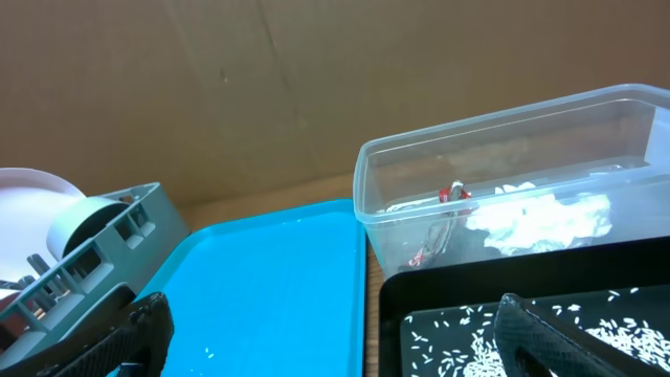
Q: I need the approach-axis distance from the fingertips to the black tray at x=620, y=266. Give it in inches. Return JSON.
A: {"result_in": 6}
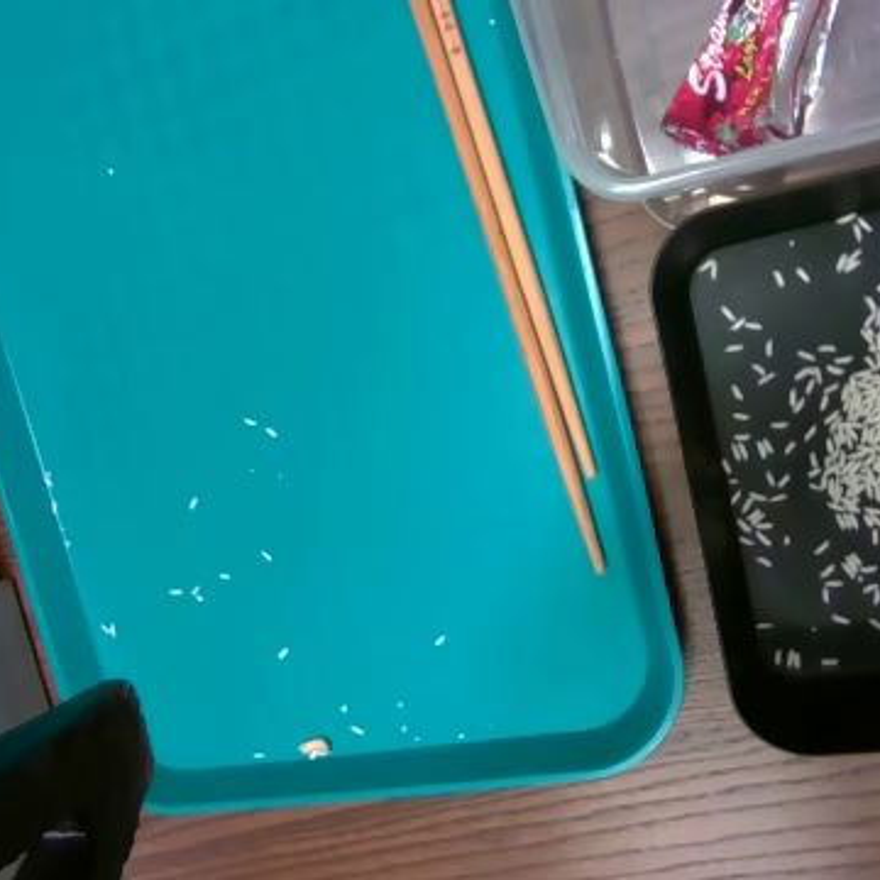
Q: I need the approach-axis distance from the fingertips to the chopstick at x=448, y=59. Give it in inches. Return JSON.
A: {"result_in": 10}
